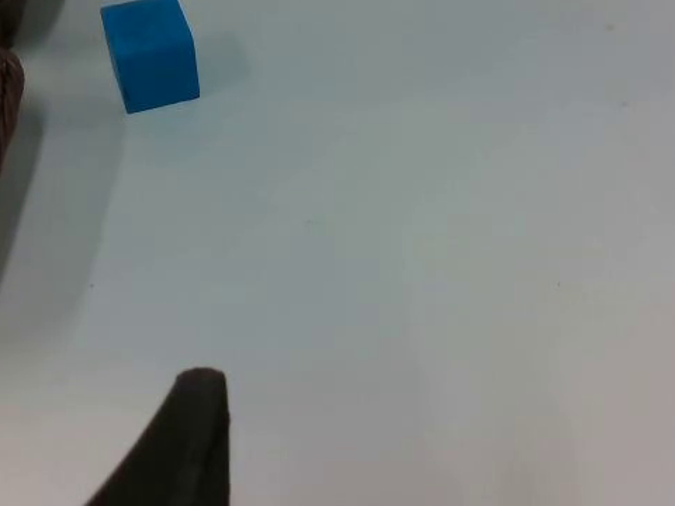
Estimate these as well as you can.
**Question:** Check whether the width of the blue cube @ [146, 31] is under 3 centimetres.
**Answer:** No

